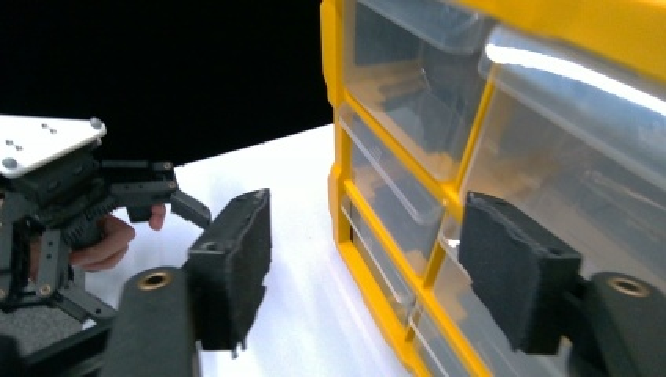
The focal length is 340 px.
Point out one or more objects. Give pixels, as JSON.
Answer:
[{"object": "organiser", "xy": [335, 118]}]

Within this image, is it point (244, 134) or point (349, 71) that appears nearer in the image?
point (349, 71)

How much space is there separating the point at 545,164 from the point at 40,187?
286 millimetres

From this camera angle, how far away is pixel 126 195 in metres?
0.27

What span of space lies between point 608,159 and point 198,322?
0.387 ft

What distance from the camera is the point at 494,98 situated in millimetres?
129

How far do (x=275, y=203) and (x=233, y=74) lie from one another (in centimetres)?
70.4

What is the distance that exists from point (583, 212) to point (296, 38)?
102.2cm

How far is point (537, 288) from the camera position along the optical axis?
2.78 inches

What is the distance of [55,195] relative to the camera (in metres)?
0.24

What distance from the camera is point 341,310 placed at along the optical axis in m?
0.35

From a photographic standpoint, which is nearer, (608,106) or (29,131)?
(608,106)

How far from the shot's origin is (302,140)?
0.55 m

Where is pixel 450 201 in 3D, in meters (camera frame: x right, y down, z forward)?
(0.058, 0.007, 0.170)

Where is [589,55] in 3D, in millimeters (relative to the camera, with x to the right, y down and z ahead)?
(65, -34, 86)

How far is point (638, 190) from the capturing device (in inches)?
3.73

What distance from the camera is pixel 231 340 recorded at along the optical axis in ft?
0.23
